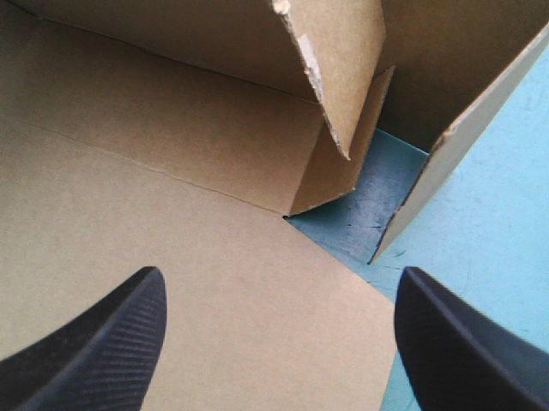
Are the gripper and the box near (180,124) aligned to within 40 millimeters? no
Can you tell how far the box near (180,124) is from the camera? I'd estimate 343 millimeters.
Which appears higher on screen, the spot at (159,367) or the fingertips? The fingertips are higher in the image.
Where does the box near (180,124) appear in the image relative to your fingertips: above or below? The box near (180,124) appears above the fingertips in the image.
